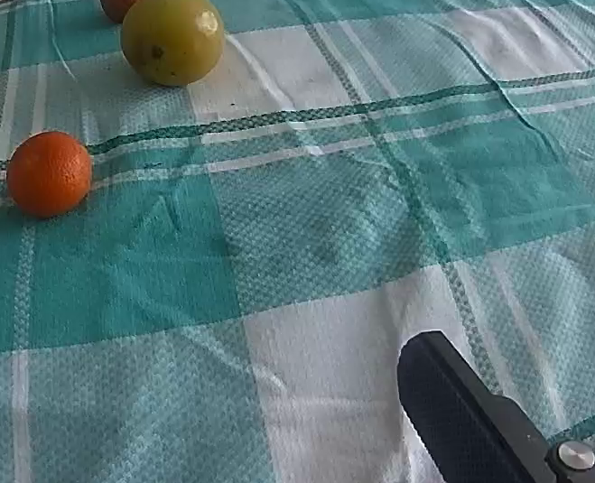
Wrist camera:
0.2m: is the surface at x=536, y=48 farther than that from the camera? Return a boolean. true
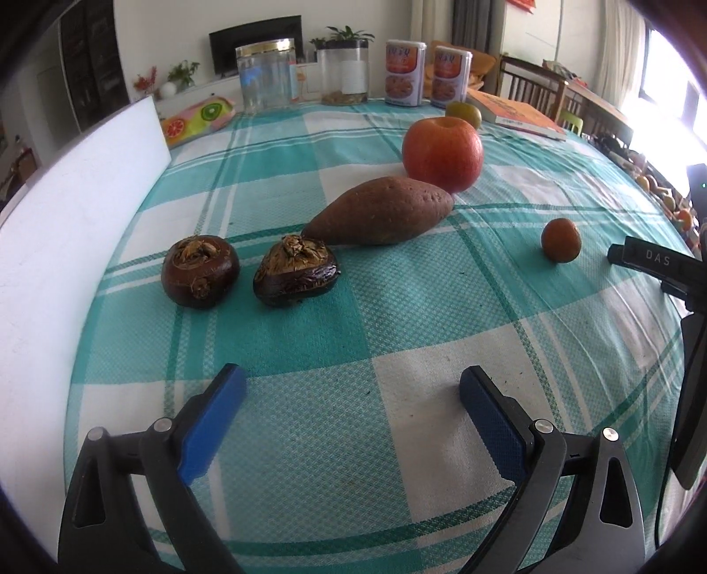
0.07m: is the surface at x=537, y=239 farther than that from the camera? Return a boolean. true
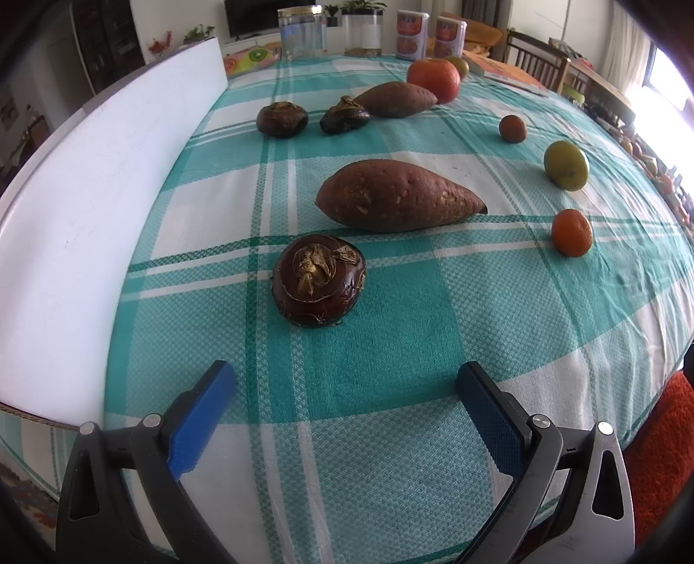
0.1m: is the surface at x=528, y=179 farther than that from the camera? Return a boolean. true
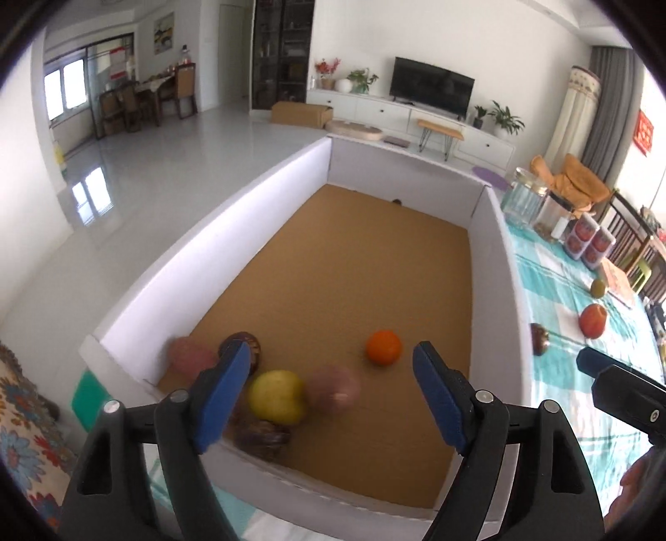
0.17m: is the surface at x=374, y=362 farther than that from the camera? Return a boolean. true
